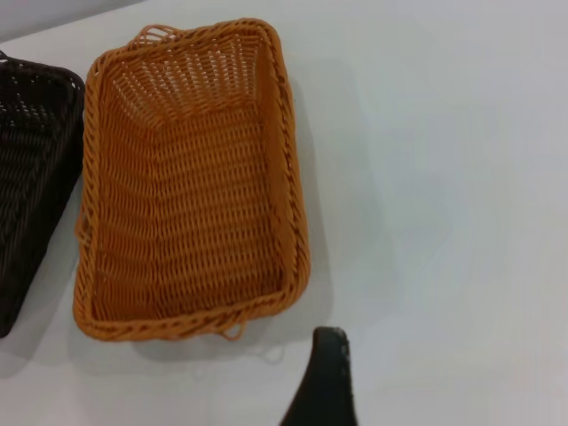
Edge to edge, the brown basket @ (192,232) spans 197 millimeters.
